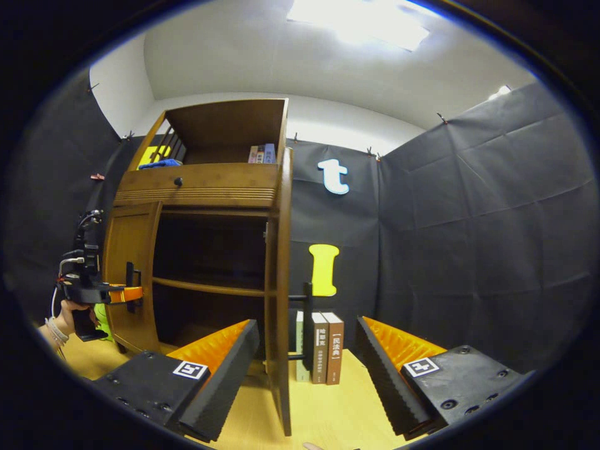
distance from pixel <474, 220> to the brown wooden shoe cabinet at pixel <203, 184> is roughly 961 mm
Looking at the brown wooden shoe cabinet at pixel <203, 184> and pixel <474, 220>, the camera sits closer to the brown wooden shoe cabinet at pixel <203, 184>.
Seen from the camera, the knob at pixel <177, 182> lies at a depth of 474 mm.
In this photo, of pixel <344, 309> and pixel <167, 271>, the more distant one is pixel <344, 309>.
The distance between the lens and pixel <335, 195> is 1148 mm.
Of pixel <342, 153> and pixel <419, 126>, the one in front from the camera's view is pixel <342, 153>.
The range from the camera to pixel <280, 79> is 1680 mm.
